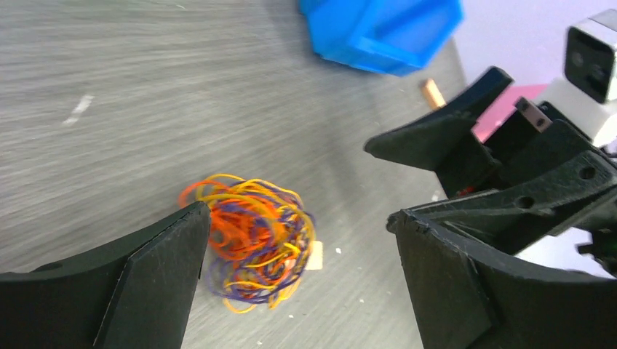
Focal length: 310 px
Between point x=519, y=215 and point x=223, y=123, how much farther out is the latter in millimetres?

approximately 55mm

Point x=26, y=39 to point x=223, y=123, how far in millimetres?

approximately 122mm

Guess how far point x=26, y=39 is from the lens. (in millimetres)

approximately 174mm

Of the two, point x=121, y=191 and point x=409, y=188, which one is farther back?

point x=409, y=188

Estimate the distance from the camera to point x=521, y=149. (in millimetres)

approximately 235mm

Please tell me the depth of point x=466, y=205 as seen from the camera. (in millimetres)

approximately 193mm

